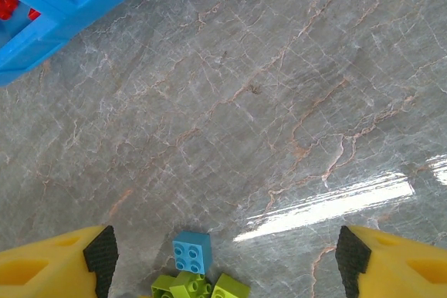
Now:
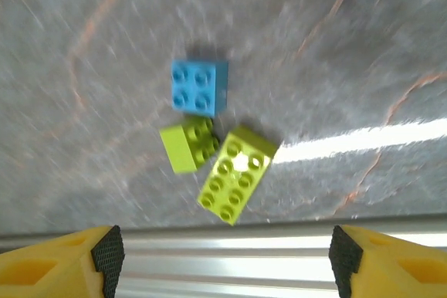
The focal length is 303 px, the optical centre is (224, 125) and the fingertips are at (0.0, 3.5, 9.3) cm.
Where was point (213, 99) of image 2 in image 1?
[202, 264]
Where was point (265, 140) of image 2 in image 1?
[241, 284]
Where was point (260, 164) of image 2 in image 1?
out of view
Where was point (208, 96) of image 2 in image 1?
[198, 262]
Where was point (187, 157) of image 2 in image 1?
out of view
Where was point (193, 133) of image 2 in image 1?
[191, 287]
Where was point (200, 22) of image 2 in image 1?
[188, 210]
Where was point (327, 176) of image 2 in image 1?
out of view
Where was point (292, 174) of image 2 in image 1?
out of view
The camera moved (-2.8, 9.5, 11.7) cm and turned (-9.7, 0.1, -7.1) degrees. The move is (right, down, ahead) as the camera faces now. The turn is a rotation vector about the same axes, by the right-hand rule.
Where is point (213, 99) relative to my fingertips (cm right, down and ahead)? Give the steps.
Same point in image 1: (202, 264)
Lens distortion: small
Without the rotation = (202, 264) rotated by (9.7, -0.1, 7.1) degrees = (190, 202)
Shift in y = 202 - 99 = 103 px
Pixels from centre = 202 - 125 = 77 px
Depth = (focal length × move down - pixels from centre × move ahead) / shift = (303 × 9.5 - 77 × 11.7) / 103 = (2878.5 - 900.9) / 103 = 1977.6 / 103 = 19.2 cm
Right of the camera = (x - centre x) × depth / focal length = (213 - 224) × 19.2 / 303 = -0.7 cm
Down from the camera = (y - centre y) × depth / focal length = (99 - 125) × 19.2 / 303 = -1.6 cm
From the fingertips = (right, down, depth) - fingertips = (-0.7, -1.6, 19.2) - (0.0, 3.5, 9.3) = (-0.7, -5.1, 9.9) cm
Between the fingers? no
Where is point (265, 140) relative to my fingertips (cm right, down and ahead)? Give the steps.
Same point in image 1: (241, 284)
Lens distortion: small
Without the rotation = (241, 284) rotated by (9.7, -0.1, 7.1) degrees = (224, 224)
Shift in y = 224 - 140 = 84 px
Pixels from centre = 224 - 125 = 99 px
Depth = (focal length × move down - pixels from centre × move ahead) / shift = (303 × 9.5 - 99 × 11.7) / 84 = (2878.5 - 1158.3) / 84 = 1720.2 / 84 = 20.5 cm
Right of the camera = (x - centre x) × depth / focal length = (265 - 224) × 20.5 / 303 = 2.8 cm
Down from the camera = (y - centre y) × depth / focal length = (140 - 125) × 20.5 / 303 = 1.0 cm
From the fingertips = (right, down, depth) - fingertips = (2.8, 1.0, 20.5) - (0.0, 3.5, 9.3) = (2.8, -2.5, 11.2) cm
Between the fingers? no
